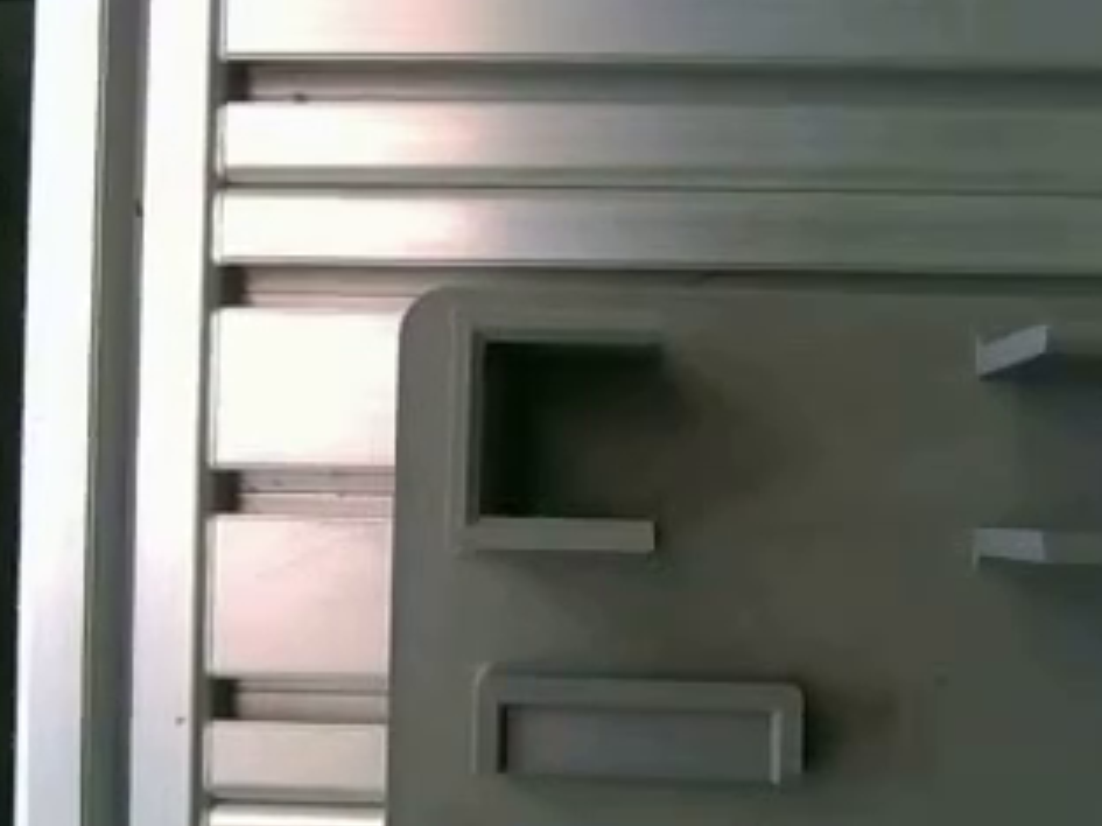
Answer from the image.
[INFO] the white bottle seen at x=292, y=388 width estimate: no white bottle in view
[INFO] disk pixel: no disk in view
